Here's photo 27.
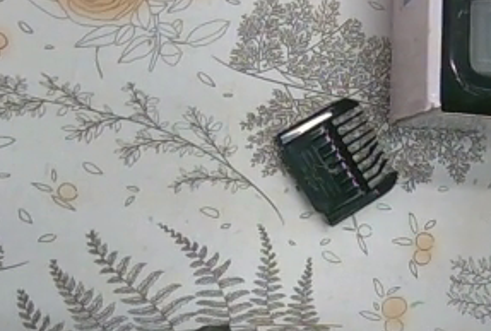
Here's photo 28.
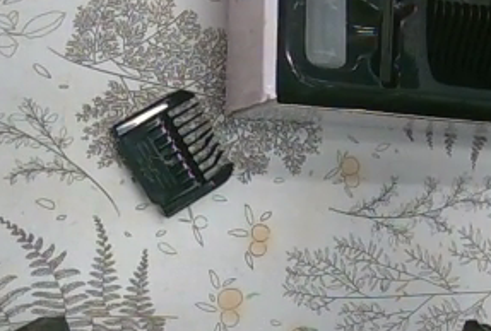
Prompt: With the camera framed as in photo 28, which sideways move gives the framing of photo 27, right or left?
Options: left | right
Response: left

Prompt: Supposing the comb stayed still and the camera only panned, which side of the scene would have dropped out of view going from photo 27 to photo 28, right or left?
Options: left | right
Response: left

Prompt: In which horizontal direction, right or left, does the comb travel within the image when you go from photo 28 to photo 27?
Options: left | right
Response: right

